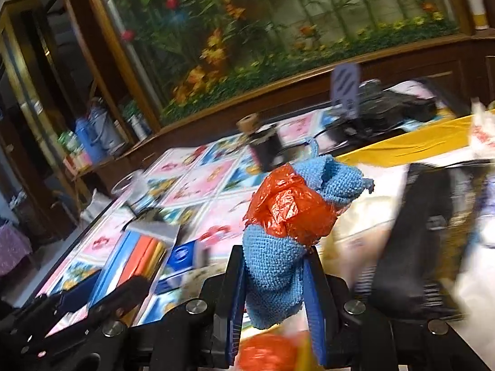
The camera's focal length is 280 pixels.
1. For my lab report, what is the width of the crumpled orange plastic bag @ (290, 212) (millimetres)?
Around 25 millimetres.
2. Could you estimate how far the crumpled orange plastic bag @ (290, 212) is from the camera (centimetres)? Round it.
Around 11 centimetres.
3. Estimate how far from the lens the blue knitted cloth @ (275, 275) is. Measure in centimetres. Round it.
Around 11 centimetres.
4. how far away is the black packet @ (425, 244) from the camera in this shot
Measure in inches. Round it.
Around 5 inches.
